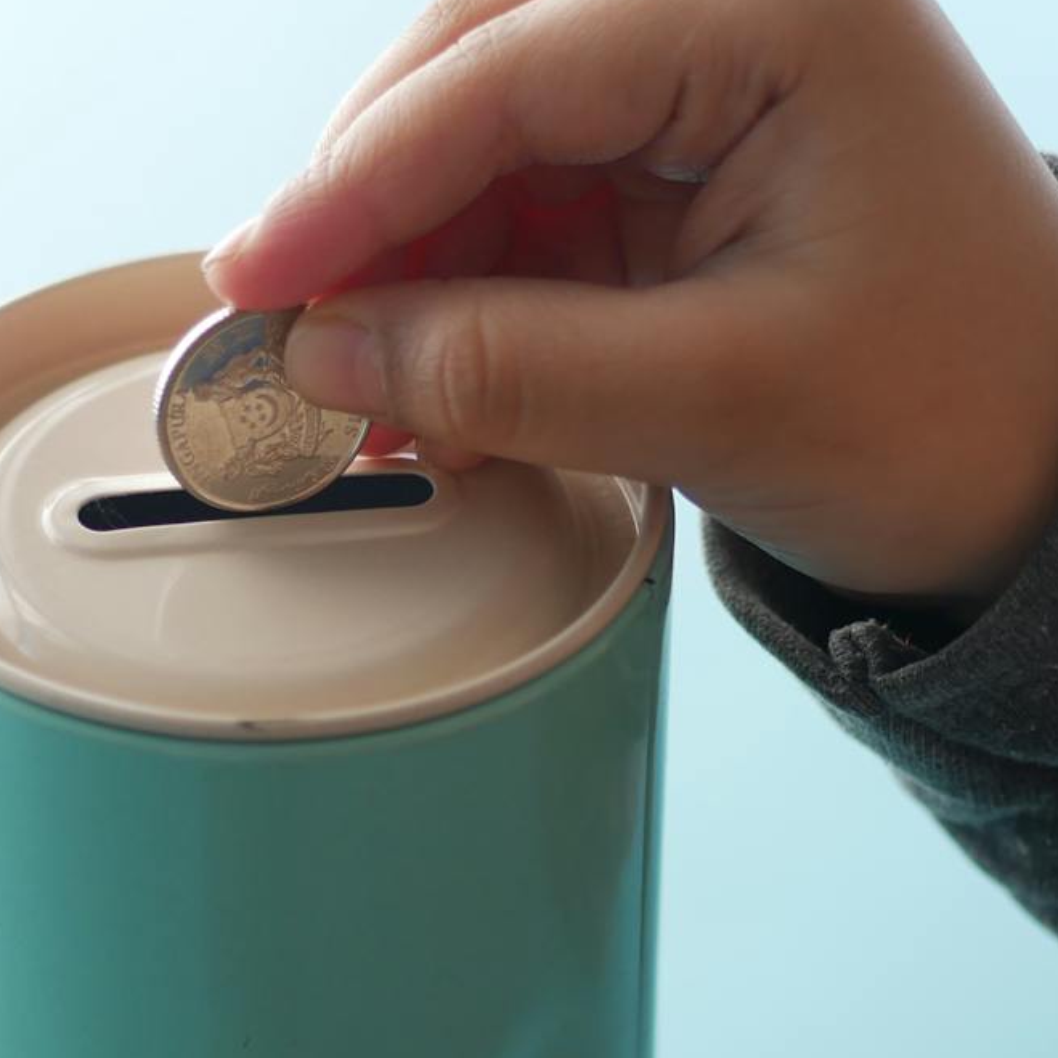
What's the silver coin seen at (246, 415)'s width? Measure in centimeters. 2.4
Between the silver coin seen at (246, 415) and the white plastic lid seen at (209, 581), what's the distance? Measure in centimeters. 2.3
